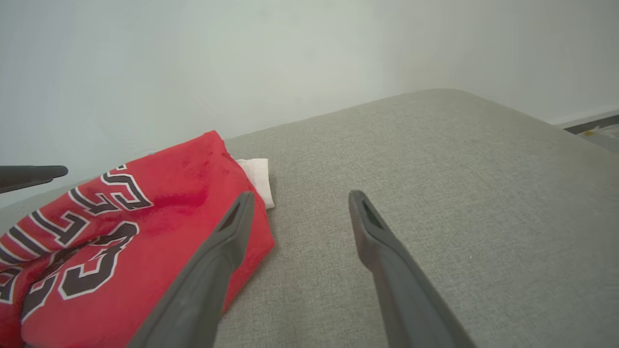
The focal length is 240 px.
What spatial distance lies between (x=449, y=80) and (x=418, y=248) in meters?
0.606

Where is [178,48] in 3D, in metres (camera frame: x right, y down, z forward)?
(-0.282, -0.308, 0.495)

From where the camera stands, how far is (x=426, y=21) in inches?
20.63

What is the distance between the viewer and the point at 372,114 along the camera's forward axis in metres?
0.390

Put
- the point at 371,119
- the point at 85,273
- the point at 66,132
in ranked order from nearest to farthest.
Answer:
1. the point at 85,273
2. the point at 371,119
3. the point at 66,132

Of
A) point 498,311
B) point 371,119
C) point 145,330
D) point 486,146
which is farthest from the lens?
point 371,119

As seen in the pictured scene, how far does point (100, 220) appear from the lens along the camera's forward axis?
20.1 cm

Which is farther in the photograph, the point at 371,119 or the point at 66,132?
the point at 66,132

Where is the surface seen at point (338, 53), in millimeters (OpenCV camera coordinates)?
(65, -319, 539)

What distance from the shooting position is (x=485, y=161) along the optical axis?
0.239 metres

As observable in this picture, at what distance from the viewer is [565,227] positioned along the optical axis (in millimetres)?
169

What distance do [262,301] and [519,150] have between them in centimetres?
29.6

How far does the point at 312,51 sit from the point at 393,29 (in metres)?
0.192

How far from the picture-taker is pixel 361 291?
0.165 meters

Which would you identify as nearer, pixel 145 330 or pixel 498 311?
pixel 145 330

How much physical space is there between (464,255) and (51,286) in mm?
306

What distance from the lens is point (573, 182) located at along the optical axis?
199 millimetres

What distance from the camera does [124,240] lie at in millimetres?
194

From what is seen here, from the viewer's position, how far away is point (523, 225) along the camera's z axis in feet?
0.579

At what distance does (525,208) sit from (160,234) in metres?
0.299

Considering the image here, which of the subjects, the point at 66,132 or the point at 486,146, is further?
the point at 66,132

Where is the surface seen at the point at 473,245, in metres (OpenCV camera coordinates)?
(0.121, 0.039, 0.173)

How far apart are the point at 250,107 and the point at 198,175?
1.369 feet
